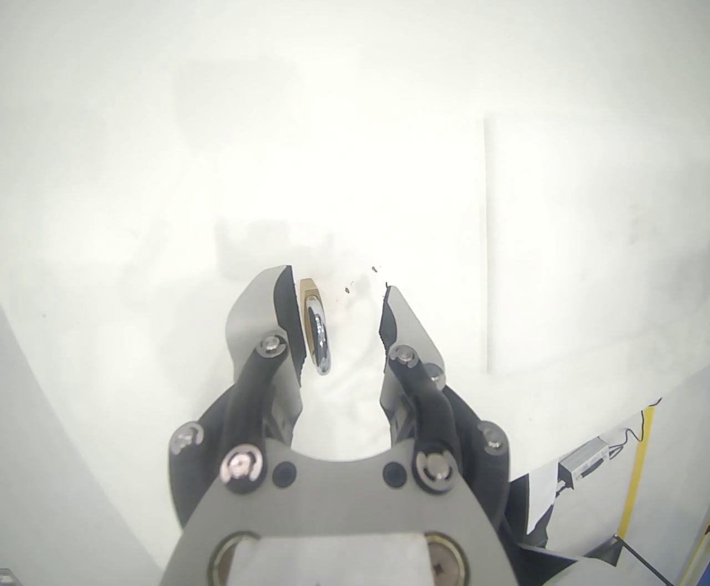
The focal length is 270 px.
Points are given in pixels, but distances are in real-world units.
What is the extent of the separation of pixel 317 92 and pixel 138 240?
13.5cm

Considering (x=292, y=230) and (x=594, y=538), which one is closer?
(x=292, y=230)

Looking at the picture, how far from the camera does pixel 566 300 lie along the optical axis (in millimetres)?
221

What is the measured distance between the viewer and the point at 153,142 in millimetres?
140

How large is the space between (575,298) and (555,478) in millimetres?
863

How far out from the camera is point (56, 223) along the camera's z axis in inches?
5.43

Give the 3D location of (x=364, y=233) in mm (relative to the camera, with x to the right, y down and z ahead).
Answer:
(13, -39, 174)

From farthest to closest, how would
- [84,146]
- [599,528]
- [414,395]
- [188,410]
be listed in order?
1. [599,528]
2. [188,410]
3. [84,146]
4. [414,395]

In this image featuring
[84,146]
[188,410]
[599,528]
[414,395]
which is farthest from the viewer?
[599,528]

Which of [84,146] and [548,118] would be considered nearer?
[84,146]

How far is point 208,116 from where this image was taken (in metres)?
0.143

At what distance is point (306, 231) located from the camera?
16.7cm

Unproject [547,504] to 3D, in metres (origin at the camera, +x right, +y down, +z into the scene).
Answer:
(0.609, 0.638, 0.738)

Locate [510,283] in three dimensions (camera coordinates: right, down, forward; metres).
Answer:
(0.129, -0.007, 0.205)

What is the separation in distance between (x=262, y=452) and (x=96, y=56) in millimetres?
210

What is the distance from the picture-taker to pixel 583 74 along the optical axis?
0.181m

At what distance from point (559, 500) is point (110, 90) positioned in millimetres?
2075

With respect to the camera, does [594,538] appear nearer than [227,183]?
No

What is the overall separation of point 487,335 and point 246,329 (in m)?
0.194

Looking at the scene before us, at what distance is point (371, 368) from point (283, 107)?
17.9 cm

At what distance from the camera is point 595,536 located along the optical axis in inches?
57.47

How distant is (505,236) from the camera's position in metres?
0.195

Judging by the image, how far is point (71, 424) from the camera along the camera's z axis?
0.532 feet
